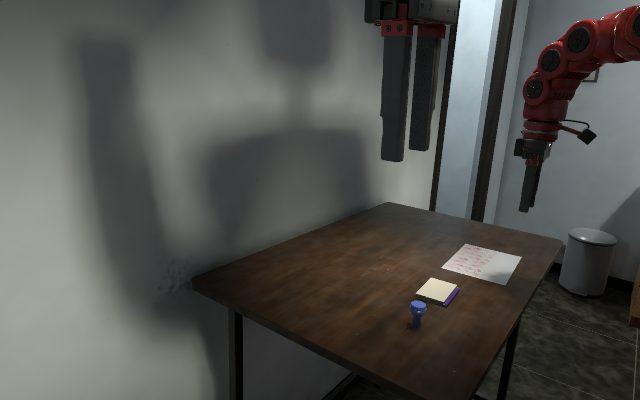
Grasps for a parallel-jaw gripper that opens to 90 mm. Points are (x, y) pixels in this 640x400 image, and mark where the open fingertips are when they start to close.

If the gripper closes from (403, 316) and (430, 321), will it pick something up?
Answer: Yes

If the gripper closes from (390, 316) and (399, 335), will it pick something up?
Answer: No

